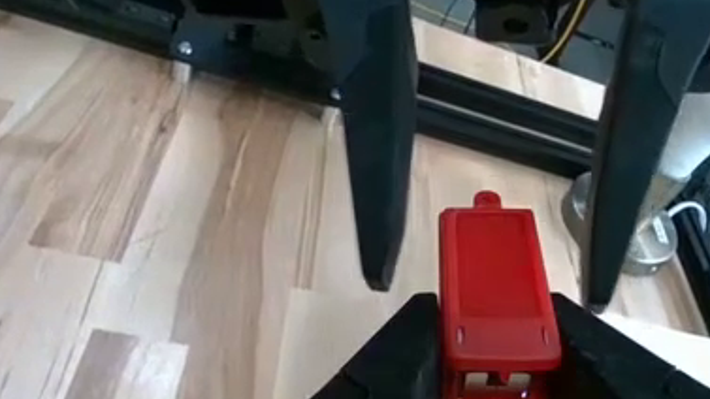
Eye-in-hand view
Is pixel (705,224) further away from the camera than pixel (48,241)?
yep
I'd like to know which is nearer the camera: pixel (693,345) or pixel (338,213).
pixel (693,345)
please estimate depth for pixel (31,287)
309 mm
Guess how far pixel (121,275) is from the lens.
327 mm
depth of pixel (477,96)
519 mm
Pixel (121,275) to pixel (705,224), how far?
453 mm
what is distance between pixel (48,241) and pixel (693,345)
340 mm
